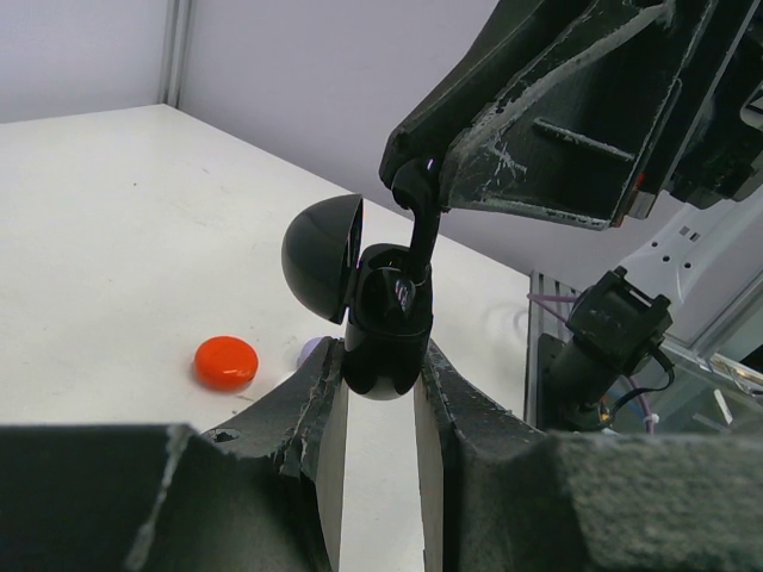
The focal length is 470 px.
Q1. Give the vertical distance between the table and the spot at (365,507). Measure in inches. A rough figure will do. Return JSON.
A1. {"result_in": 0}

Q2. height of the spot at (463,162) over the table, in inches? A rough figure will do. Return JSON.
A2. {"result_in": 10}

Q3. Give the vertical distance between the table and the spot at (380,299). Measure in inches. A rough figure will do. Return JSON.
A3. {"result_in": 9}

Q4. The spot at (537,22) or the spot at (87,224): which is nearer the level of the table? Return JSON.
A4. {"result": "spot at (87,224)"}

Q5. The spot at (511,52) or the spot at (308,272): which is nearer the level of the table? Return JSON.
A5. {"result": "spot at (308,272)"}

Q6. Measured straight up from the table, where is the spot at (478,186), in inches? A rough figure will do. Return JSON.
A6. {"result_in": 10}

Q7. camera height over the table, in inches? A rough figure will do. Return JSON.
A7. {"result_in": 11}

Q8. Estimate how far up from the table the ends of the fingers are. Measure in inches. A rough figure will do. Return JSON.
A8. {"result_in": 8}

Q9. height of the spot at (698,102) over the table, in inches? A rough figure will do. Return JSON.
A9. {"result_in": 12}

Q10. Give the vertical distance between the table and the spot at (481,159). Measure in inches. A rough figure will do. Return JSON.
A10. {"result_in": 10}

